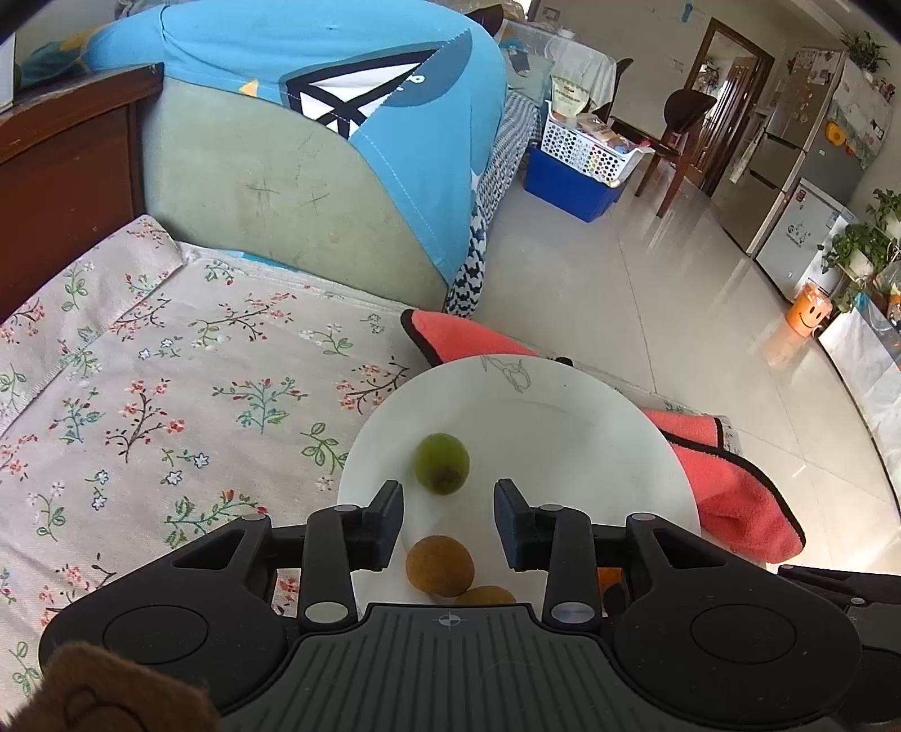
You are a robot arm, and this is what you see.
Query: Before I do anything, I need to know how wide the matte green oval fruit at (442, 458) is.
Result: 1.1 inches
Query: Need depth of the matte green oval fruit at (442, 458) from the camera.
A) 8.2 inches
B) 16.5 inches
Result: A
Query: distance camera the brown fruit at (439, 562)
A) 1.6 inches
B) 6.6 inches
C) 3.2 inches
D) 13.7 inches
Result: B
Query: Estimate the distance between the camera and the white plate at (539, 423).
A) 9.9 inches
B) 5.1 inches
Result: A
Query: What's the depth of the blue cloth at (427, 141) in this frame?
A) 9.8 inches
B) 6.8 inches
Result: A
